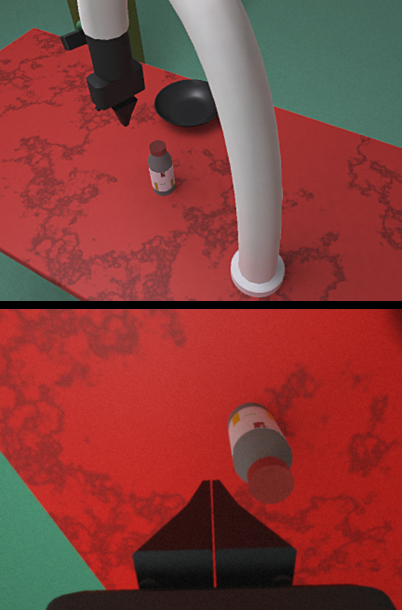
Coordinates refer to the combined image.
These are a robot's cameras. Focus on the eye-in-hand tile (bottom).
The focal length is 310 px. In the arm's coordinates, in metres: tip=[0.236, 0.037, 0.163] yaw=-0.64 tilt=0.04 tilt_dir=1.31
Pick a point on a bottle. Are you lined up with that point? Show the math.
Bottle: at (260, 453)
Spot straight below the gripper: (210, 395)
Gap right in the picture ≈ 0.034 m
Gap up in the picture ≈ -0.017 m
Picture right, in the arm's axes = (cos(yaw), sin(yaw)) = (cos(-0.64), sin(-0.64)) = (0.802, -0.597)
Picture up, in the arm's axes = (-sin(yaw), cos(yaw)) = (0.597, 0.802)
Move = gap right × picture right + gap up × picture up = 0.034 × (0.802, -0.597) + (-0.017) × (0.597, 0.802) = (0.017, -0.034) m
Goal = tip + move = (0.236, 0.037) + (0.017, -0.034) = (0.253, 0.003) m
Length of the move = √(0.017² + (-0.034)²) = 0.038 m
Lined up (within 0.02 m)? 0.038 ≥ 0.02, so no
